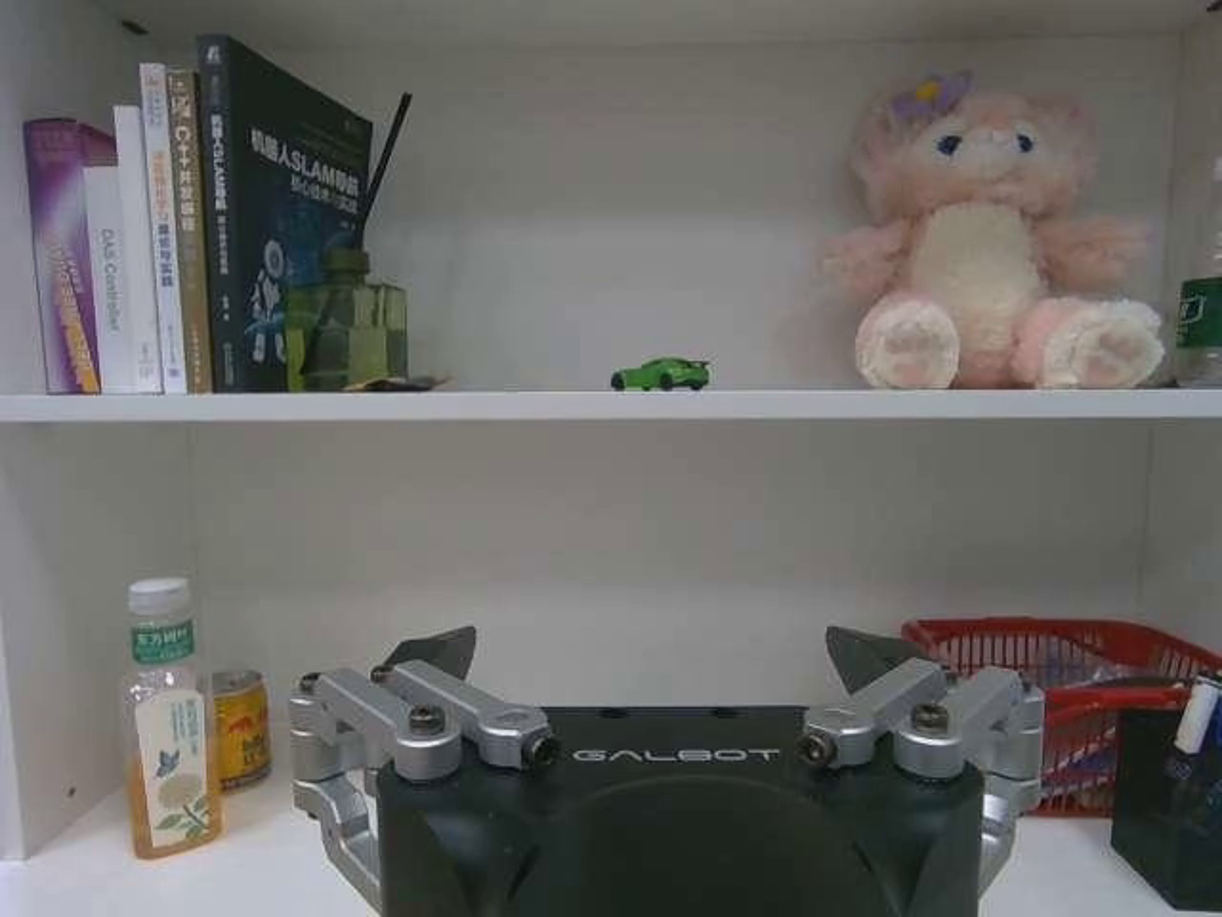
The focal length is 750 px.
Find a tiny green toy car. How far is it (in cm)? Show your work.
Pixel: (663, 373)
Endpoints: (613, 374), (709, 374)
Size in the image = 709 - 613 = 96 px
Real size ≈ 7.6 cm
Depth = focal length · real size / size in the image = 750 · 7.6 / 96 = 59.4 cm
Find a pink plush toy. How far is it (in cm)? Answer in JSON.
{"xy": [986, 287], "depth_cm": 57.8}
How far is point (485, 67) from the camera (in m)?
0.70
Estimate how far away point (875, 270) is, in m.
0.61
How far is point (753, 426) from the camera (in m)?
0.74
